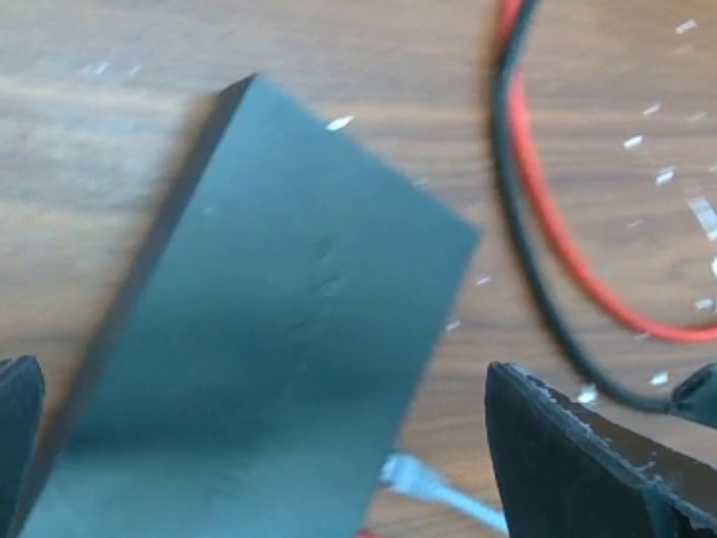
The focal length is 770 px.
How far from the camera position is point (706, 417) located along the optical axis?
14.9 cm

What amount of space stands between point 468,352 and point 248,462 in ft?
0.358

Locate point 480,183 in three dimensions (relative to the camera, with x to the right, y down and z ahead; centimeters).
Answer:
(4.7, -3.3, 30.3)

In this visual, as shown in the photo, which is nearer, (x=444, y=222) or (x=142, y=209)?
(x=142, y=209)

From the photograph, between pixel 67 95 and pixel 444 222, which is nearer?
pixel 67 95

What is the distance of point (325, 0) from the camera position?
10.44 inches

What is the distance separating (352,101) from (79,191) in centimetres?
10.2

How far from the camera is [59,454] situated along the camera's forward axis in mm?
197

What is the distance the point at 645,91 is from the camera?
35.3 cm

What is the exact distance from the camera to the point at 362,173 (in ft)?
0.800

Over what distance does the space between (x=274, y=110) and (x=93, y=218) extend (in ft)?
0.207

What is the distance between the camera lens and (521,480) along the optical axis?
128 millimetres

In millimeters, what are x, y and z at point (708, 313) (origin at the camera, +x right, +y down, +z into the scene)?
(166, 21, 377)

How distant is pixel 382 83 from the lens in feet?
0.911

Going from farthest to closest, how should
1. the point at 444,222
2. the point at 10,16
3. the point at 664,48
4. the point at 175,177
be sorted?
the point at 664,48, the point at 444,222, the point at 175,177, the point at 10,16

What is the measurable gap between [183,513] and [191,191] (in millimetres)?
92

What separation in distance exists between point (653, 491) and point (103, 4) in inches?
8.06

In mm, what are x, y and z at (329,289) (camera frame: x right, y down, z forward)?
(-10, 6, 238)

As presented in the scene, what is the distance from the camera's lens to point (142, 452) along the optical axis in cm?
20.8

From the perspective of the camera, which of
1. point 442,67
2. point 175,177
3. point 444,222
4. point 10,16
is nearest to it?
point 10,16

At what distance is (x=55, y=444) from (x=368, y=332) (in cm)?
9.9

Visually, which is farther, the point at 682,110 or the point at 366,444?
the point at 682,110

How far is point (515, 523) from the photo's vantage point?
13.1 centimetres
